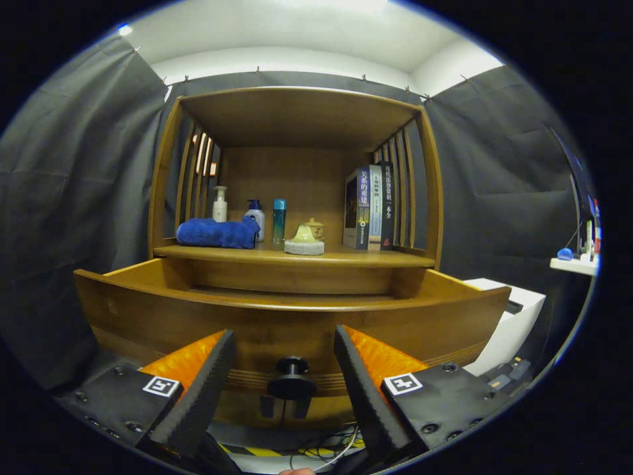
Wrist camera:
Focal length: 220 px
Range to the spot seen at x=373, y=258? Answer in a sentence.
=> The range from the camera to the spot seen at x=373, y=258 is 39.8 centimetres.
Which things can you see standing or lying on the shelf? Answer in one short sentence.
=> I can see a blue towel, some bottles, a few books and a couple of small pale objects on the shelf.
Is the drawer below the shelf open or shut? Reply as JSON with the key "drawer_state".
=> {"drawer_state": "open"}
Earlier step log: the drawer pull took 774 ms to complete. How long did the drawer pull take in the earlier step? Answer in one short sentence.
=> The drawer pull took 774 ms.
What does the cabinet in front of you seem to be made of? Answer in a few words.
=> Brown wood
